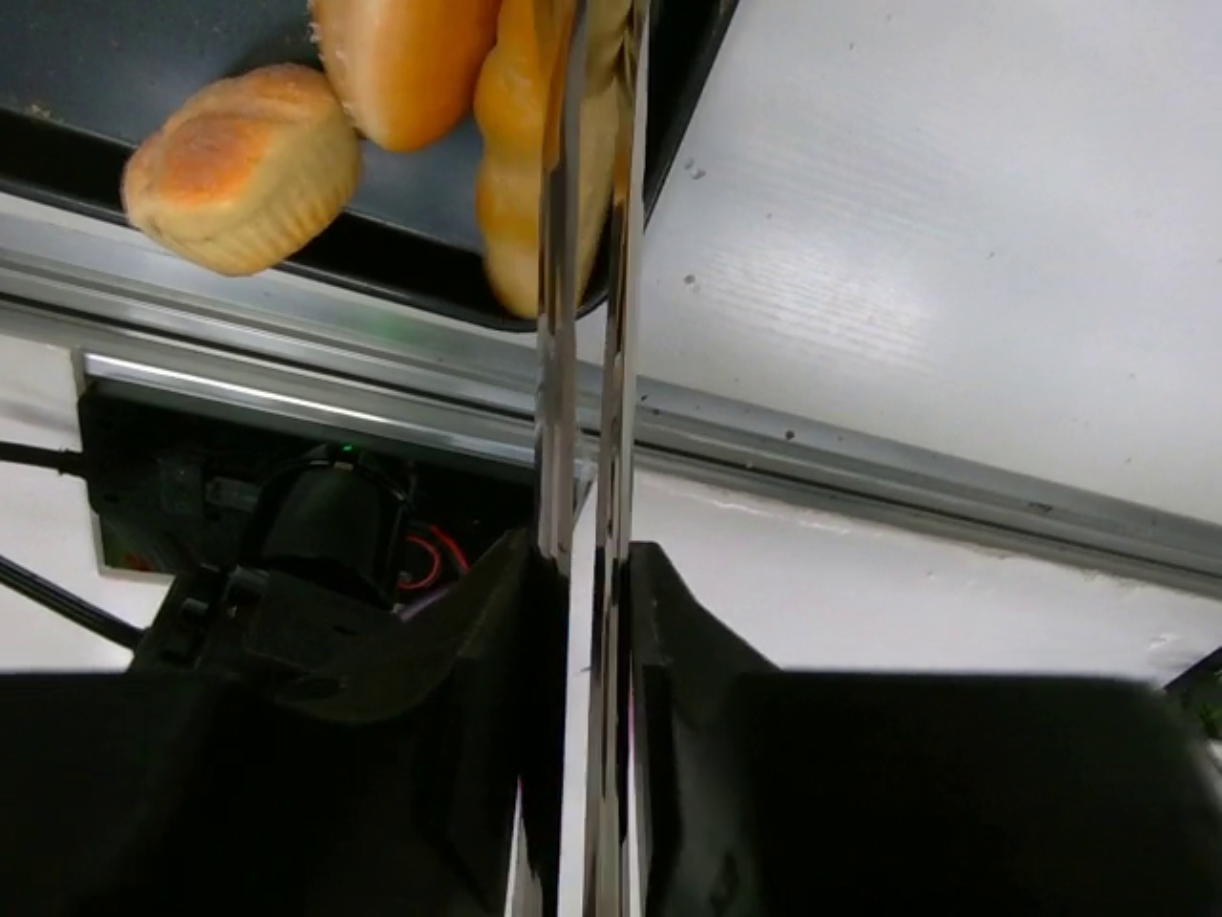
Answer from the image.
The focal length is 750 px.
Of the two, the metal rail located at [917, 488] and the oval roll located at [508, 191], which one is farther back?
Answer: the metal rail
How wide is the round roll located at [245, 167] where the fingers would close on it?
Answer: 5.9 centimetres
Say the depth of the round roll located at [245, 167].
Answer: 18.4 centimetres
